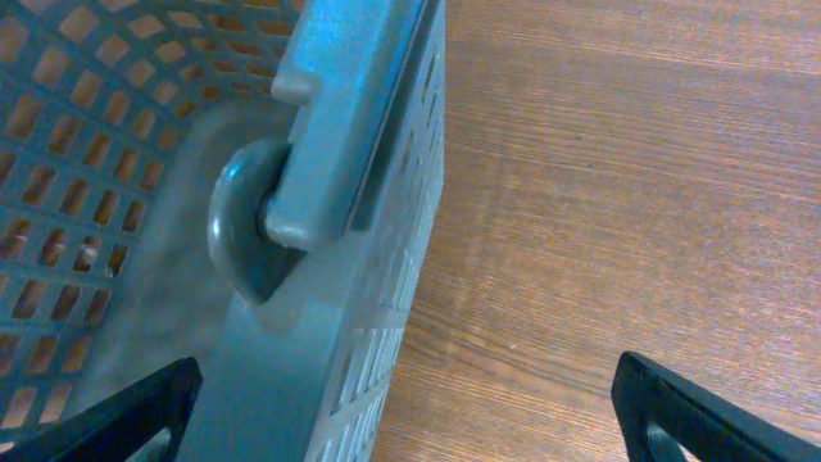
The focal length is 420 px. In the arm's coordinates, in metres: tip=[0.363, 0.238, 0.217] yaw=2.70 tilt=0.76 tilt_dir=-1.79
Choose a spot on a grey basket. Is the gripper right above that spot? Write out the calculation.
Grey basket: pixel (167, 130)
Spot straight below the gripper: (473, 360)
Gap right in the picture ≈ -0.245 m
Gap up in the picture ≈ 0.182 m
Picture right, in the arm's axes = (cos(yaw), sin(yaw)) = (cos(2.70), sin(2.70)) = (-0.904, 0.427)
Picture up, in the arm's axes = (-sin(yaw), cos(yaw)) = (-0.427, -0.904)
Move = gap right × picture right + gap up × picture up = -0.245 × (-0.904, 0.427) + 0.182 × (-0.427, -0.904) = (0.144, -0.269) m
New position = tip + move = (0.363, 0.238) + (0.144, -0.269) = (0.507, -0.031) m
Distance to move = √(0.144² + (-0.269)²) = 0.305 m
Lined up (within 0.02 m)? 0.305 ≥ 0.02, so no
